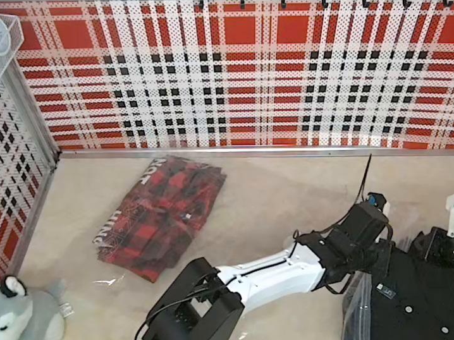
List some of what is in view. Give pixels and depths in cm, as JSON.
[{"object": "red black plaid shirt", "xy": [148, 229], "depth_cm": 103.9}, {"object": "grey husky plush toy", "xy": [4, 318], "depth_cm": 74.2}]
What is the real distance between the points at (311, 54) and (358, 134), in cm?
30.1
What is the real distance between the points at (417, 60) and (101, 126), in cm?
80.9
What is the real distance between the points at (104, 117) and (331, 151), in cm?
62.5
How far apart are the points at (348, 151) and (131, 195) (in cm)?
61.5
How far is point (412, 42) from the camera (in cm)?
104.9
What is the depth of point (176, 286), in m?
0.59
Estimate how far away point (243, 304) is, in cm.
55.8
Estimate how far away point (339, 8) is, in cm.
97.8
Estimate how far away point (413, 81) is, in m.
1.13
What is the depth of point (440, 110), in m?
1.20
